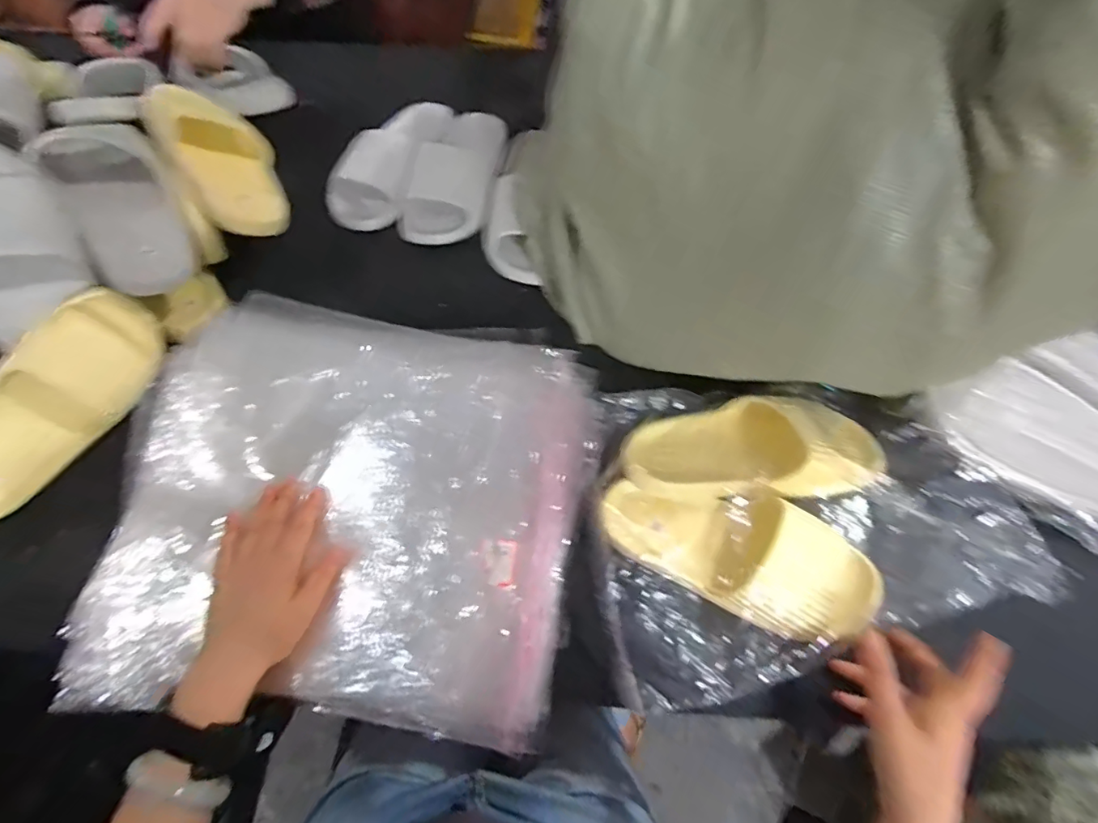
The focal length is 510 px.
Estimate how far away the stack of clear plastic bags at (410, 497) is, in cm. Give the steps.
Opposite edges: (74, 602), (551, 694)
Actual size parallel to the image plane ≈ 43.6 cm
Size in the image = √((551 - 74)² + (694 - 602)²) = 486 px
Depth = focal length × actual size / size in the image = 510 × 43.6 / 486 = 45.8 cm
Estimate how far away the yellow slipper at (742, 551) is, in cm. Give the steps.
Opposite edges: (613, 483), (872, 622)
Actual size parallel to the image plane ≈ 25.4 cm
Size in the image = √((872 - 613)² + (622 - 483)²) = 294 px
Depth = focal length × actual size / size in the image = 510 × 25.4 / 294 = 44.1 cm
